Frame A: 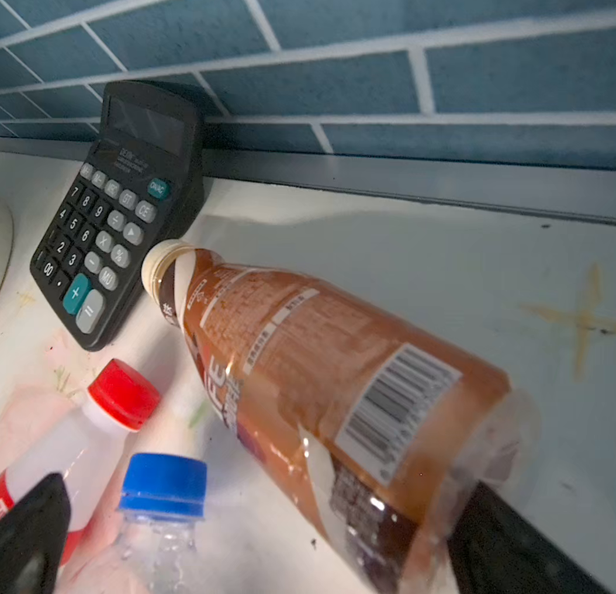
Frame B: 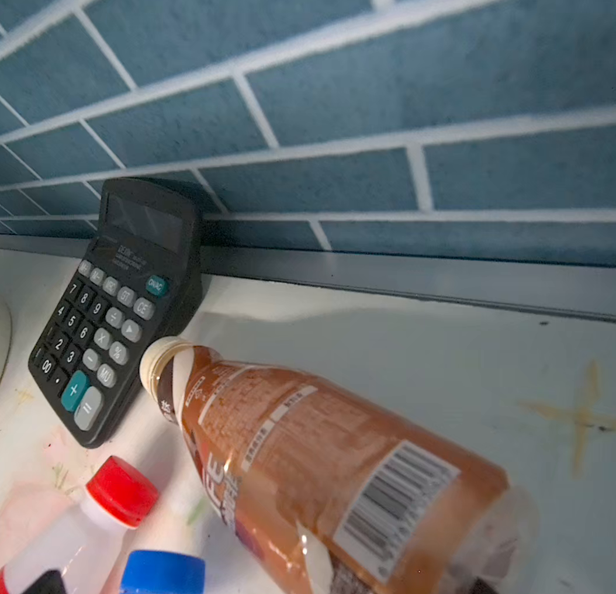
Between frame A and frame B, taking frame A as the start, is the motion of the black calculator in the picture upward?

No.

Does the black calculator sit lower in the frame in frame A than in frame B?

No.

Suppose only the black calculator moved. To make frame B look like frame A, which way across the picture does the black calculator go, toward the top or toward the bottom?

Toward the top.

